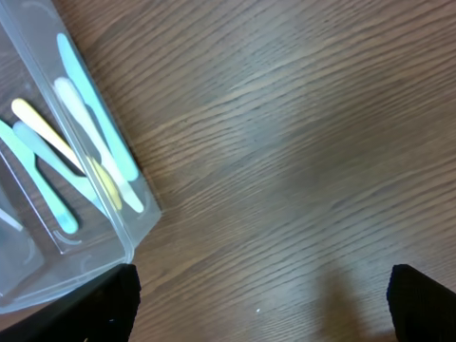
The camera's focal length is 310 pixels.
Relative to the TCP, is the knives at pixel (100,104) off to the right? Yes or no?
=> No
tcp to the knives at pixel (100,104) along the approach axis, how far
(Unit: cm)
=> 27.3 cm
